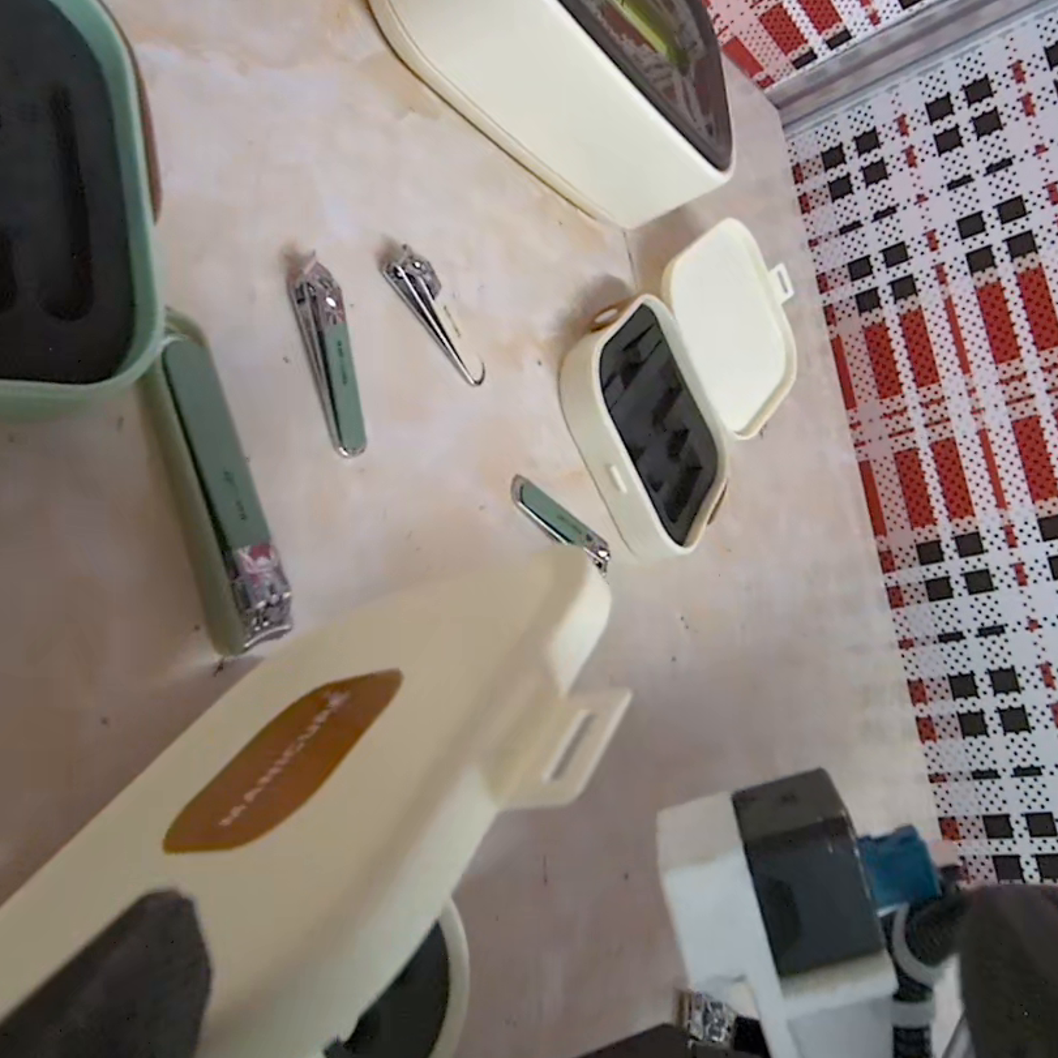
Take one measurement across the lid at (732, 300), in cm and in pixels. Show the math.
Physical span ~ 10.9 cm
Edge pixels: (705, 232), (775, 408)
Span in the image = sqrt((775 - 705)**2 + (408 - 232)**2) = 189 px
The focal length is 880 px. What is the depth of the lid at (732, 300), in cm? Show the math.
Distance from the camera = focal length * physical span / span in the image = 880 * 10.9 / 189 = 50.8 cm
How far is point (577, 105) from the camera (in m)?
0.367
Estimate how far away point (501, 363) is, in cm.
36.4
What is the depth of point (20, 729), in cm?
18.6
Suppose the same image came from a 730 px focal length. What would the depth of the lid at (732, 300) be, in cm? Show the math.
Distance from the camera = focal length * physical span / span in the image = 730 * 10.9 / 189 = 42.1 cm
